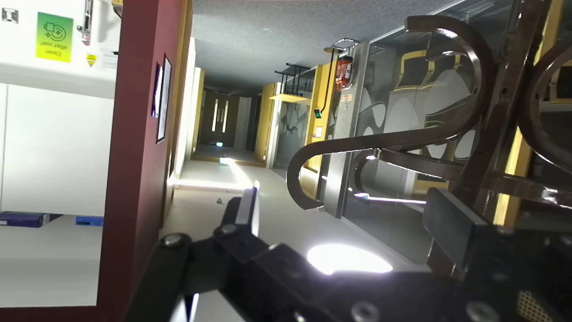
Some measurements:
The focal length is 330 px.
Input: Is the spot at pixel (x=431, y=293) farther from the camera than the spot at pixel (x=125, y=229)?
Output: nope
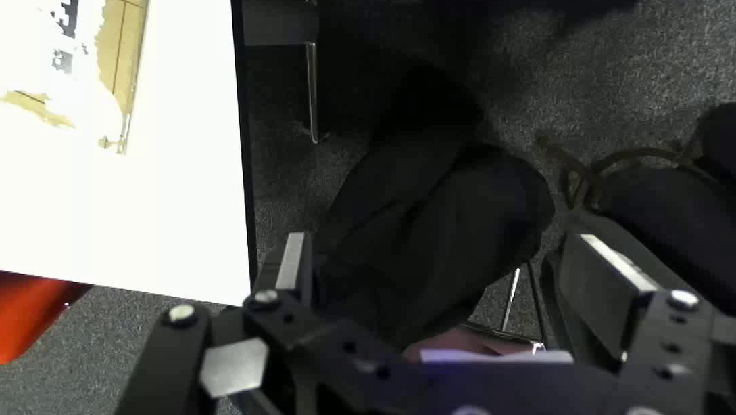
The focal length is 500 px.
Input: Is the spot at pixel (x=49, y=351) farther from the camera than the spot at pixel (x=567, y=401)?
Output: yep
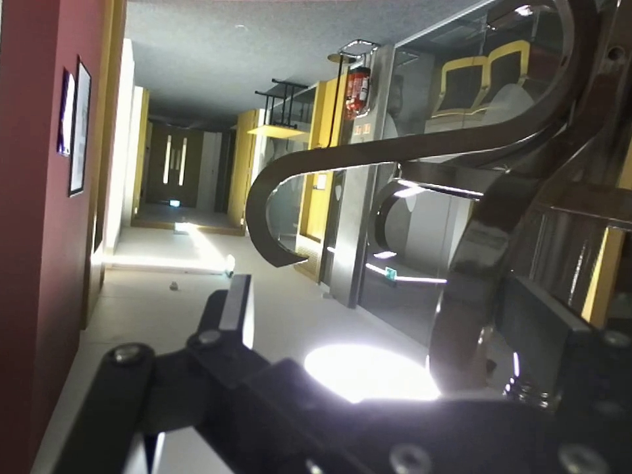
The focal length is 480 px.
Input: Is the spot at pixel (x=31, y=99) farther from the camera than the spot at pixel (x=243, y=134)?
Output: nope
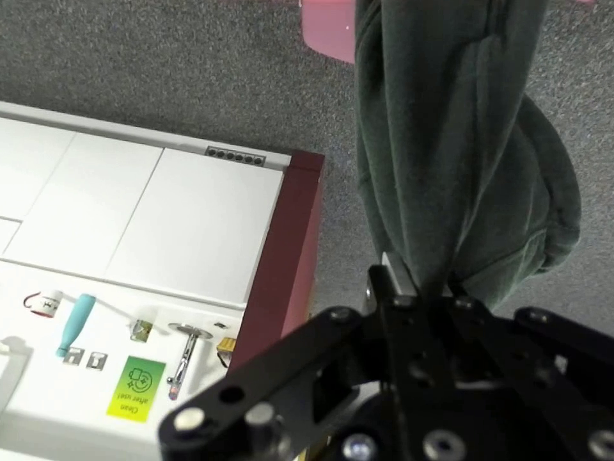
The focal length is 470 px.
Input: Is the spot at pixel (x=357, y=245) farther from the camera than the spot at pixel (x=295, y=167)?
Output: yep
